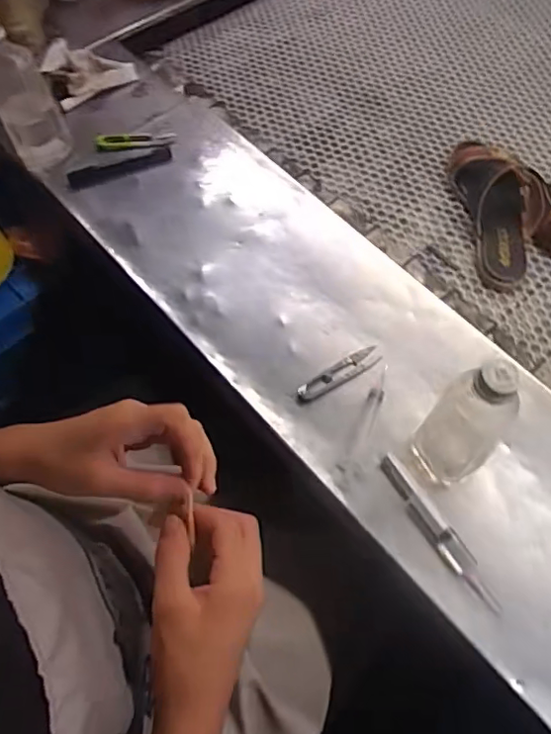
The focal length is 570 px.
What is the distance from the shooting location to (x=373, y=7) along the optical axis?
3.214ft

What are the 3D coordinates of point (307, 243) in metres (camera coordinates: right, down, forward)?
(0.039, -0.151, 0.692)

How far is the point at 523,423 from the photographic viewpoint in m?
0.56

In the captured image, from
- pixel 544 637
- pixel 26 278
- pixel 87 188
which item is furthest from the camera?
pixel 26 278

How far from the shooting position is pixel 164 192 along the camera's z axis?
0.72m

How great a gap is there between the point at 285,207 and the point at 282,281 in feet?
0.37

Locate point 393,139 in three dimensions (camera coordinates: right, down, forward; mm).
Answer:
(173, -333, 820)

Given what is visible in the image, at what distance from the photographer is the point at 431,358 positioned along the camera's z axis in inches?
23.96

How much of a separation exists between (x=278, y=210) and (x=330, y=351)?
0.21m

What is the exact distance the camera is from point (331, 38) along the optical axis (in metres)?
0.94

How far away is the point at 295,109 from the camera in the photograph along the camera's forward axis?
0.86 m

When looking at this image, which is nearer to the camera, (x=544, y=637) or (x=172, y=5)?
(x=544, y=637)

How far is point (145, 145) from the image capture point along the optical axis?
764 millimetres

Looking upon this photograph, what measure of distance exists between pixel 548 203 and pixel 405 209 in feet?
0.57

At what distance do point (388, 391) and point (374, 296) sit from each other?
0.409ft

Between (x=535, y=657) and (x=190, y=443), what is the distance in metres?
0.34

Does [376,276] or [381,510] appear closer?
[381,510]

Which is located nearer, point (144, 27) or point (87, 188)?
point (87, 188)

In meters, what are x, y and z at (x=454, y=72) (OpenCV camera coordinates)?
(0.287, -0.472, 0.890)

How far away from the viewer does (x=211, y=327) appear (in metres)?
0.63

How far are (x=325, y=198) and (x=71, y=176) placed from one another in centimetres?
32.6

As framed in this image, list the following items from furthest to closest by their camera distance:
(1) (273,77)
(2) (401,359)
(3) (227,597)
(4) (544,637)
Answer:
(1) (273,77), (2) (401,359), (4) (544,637), (3) (227,597)

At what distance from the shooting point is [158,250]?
0.69 metres
